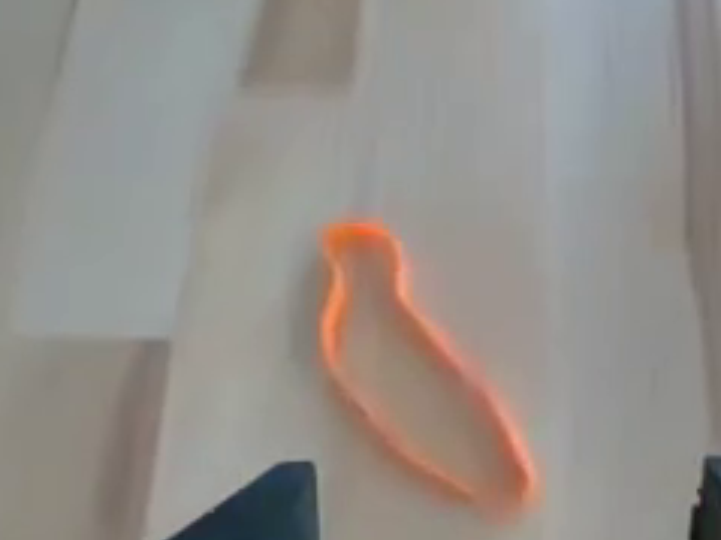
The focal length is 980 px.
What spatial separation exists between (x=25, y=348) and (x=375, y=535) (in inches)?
3.85

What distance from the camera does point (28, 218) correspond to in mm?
258

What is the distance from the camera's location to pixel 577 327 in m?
0.22

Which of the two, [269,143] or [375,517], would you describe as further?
[269,143]

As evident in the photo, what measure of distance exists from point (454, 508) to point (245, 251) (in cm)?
8.1

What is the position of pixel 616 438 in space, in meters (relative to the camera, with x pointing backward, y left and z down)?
(-0.208, -0.056, 0.037)

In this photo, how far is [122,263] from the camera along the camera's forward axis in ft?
0.81

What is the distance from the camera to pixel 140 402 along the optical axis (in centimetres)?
23.1

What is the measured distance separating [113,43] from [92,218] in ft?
0.18

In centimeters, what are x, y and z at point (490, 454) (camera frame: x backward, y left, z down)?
(-21.1, -2.8, 4.0)

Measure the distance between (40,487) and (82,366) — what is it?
0.097ft

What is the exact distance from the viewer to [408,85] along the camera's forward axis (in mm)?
256

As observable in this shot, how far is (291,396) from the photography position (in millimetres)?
225

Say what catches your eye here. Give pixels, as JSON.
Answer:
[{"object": "band", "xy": [420, 369]}]

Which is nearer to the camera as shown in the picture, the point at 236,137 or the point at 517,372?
the point at 517,372

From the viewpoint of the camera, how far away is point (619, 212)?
231 mm

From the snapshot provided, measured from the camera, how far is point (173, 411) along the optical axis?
8.99 inches

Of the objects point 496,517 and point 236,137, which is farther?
point 236,137
